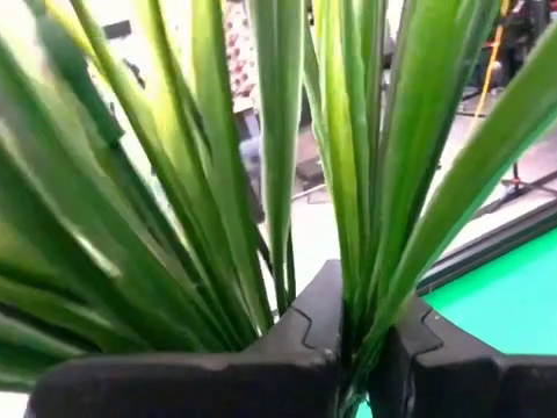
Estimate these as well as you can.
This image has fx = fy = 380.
the spot at pixel (237, 382) distance from lens - 3.5 centimeters
the spot at pixel (311, 304) distance from lens - 7.5 centimeters
the spot at pixel (192, 400) distance from viewpoint - 3.6 centimeters
the spot at pixel (140, 388) depth value - 3.6 centimeters
